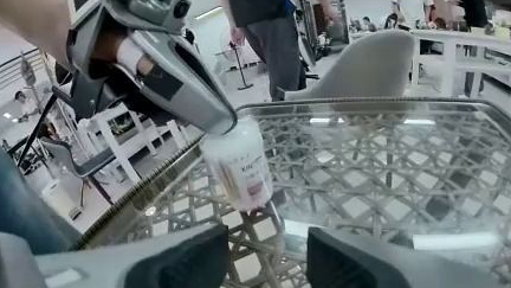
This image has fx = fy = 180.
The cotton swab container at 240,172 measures 0.05 m across.
